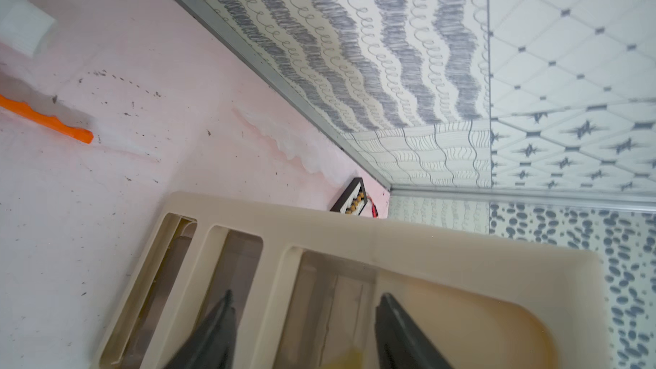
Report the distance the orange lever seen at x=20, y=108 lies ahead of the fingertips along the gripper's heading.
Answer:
99 mm more.
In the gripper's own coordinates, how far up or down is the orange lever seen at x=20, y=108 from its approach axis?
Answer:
The gripper should go 51 mm up.
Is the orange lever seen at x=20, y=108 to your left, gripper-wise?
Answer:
Yes
